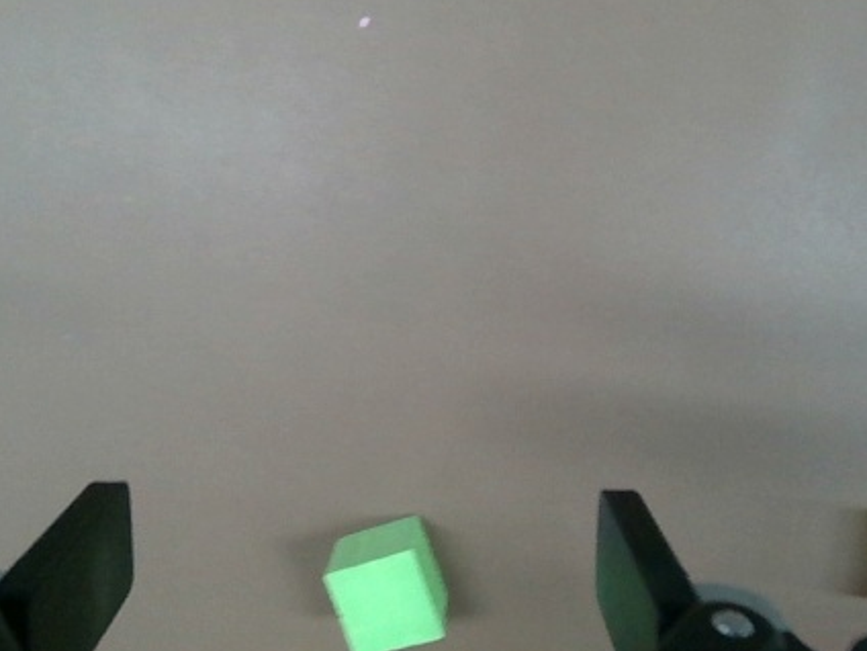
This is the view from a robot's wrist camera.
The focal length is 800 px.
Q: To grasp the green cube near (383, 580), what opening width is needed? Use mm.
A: 73
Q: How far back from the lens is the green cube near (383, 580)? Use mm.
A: 501
